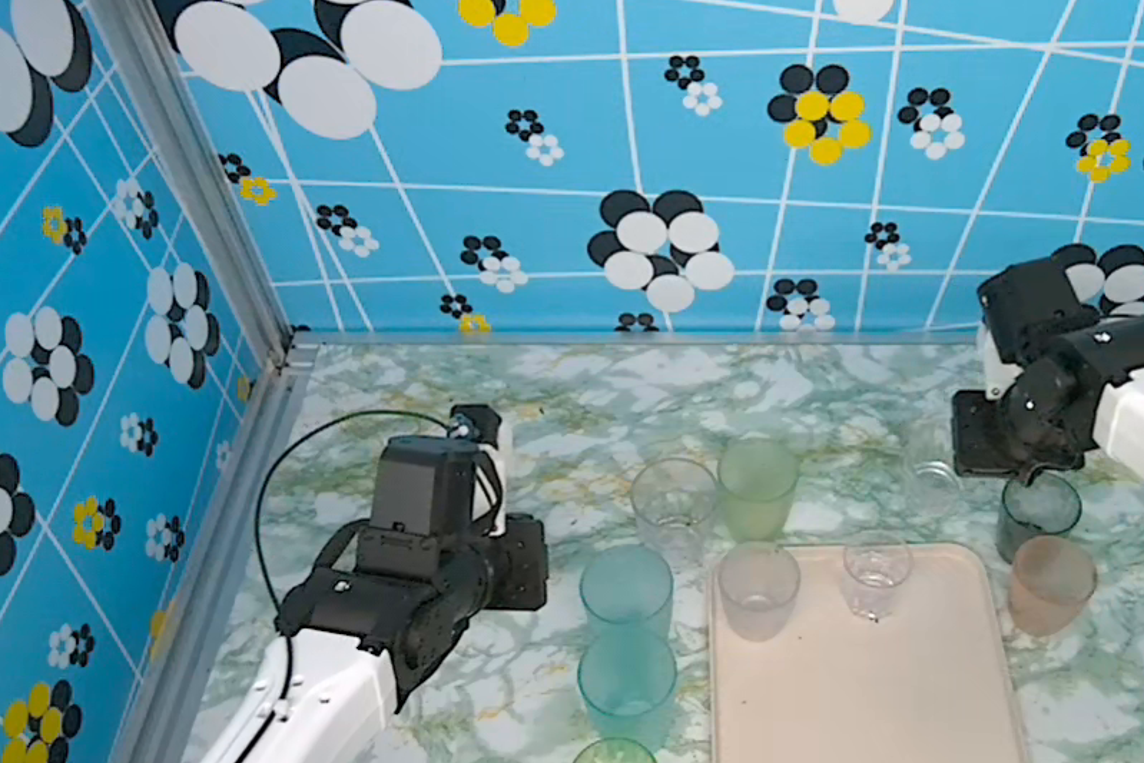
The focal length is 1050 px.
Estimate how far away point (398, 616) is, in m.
0.58
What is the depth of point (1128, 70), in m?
1.01
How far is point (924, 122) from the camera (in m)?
1.06
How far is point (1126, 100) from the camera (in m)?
1.03
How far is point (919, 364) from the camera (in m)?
1.22
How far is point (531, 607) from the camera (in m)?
0.76
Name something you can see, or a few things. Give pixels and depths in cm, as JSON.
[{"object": "clear ribbed glass", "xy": [872, 566], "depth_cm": 99.5}]
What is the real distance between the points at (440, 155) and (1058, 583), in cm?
74.7
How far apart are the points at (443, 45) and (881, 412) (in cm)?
58.3
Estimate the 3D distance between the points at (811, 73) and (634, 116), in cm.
18.0
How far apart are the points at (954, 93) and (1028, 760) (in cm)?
63.1
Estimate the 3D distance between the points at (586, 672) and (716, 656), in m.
0.15
